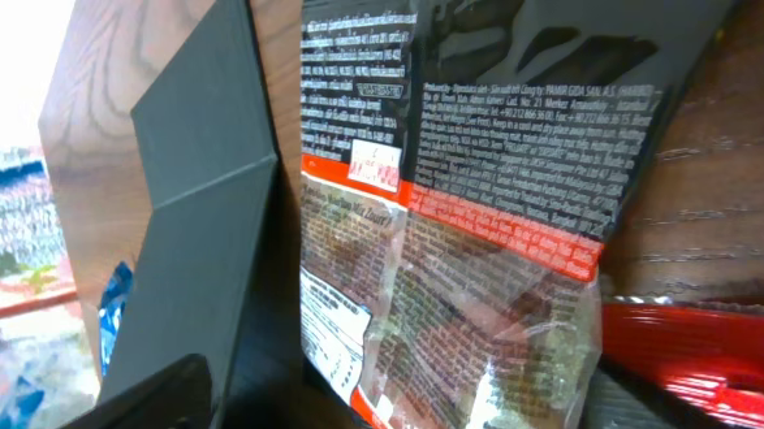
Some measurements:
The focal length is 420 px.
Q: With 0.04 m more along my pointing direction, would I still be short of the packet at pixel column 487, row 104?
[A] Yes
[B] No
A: [B] No
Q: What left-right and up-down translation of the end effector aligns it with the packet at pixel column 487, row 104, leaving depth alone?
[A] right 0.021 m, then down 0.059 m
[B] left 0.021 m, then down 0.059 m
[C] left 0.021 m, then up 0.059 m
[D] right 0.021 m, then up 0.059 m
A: [D] right 0.021 m, then up 0.059 m
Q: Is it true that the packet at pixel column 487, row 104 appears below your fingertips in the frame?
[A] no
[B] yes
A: [A] no
